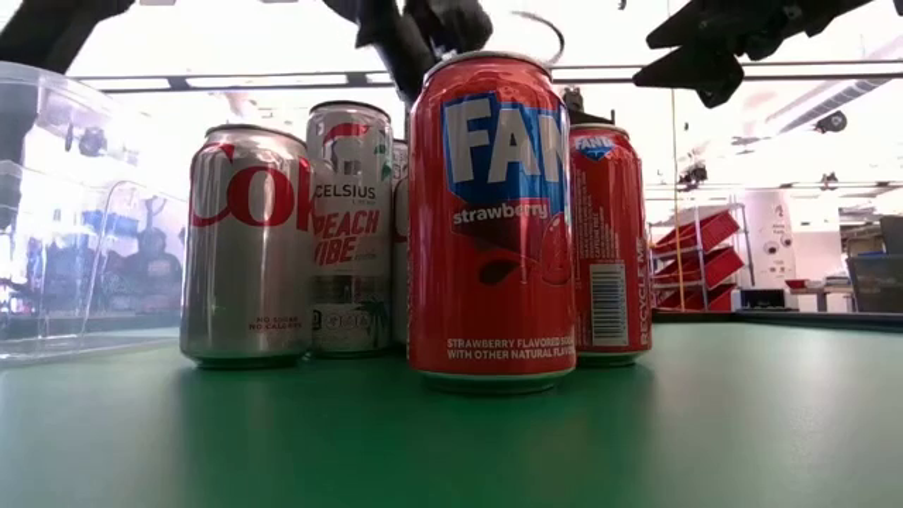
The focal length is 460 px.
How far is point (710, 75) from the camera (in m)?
0.395
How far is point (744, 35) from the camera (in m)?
0.375
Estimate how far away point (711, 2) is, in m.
0.335
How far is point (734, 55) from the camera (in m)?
0.418
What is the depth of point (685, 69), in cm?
39.8
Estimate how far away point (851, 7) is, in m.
0.356
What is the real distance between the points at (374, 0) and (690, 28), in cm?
31.2
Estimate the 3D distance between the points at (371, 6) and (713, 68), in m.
0.342
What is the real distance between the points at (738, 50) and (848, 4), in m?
0.073
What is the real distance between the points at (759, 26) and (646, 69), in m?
0.088
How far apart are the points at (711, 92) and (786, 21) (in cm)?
8.0
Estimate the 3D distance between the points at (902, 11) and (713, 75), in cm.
14.3
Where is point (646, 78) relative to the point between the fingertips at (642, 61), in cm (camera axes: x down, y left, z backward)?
0.5, -1.3, -2.2
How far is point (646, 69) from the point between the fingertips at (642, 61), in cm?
2.7
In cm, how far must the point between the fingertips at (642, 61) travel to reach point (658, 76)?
3.1
